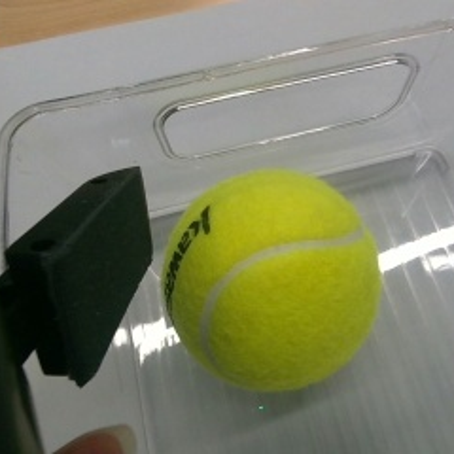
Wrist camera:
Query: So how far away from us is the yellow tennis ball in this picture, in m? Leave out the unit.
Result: 0.103
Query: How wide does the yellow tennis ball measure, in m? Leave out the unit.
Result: 0.059
